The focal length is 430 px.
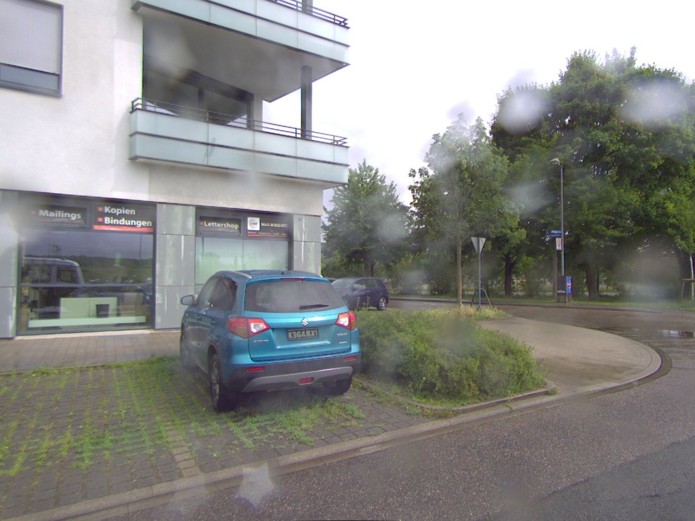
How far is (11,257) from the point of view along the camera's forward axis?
30.3 ft

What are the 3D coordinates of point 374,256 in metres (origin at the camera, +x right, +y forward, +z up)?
(2.65, 42.57, 0.35)

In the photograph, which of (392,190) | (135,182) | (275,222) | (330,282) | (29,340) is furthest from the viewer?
(392,190)

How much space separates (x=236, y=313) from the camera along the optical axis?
15.2ft

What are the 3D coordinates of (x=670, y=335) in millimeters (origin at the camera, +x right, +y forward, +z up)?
(8022, 10563, -1784)

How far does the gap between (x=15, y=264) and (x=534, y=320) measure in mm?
14051

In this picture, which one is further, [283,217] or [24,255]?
[283,217]

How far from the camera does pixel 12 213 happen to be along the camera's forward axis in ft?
30.3

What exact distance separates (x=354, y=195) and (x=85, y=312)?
24252 mm

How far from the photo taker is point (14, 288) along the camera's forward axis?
9.22 metres

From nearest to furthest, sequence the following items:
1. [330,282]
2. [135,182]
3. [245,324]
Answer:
[245,324] → [330,282] → [135,182]

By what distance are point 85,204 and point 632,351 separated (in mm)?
12361

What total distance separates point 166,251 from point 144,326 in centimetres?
185

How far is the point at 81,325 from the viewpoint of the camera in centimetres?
1000

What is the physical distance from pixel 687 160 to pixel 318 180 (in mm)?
25802

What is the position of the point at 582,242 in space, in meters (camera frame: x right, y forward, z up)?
(14.99, 27.23, 1.11)

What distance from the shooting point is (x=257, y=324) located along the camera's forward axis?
464cm

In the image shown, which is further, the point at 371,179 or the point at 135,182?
the point at 371,179

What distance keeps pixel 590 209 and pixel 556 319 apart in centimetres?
1270

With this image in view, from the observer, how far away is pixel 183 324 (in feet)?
35.9

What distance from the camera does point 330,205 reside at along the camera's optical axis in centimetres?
3475

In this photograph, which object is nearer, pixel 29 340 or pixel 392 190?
pixel 29 340

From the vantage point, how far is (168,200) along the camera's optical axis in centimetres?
1081
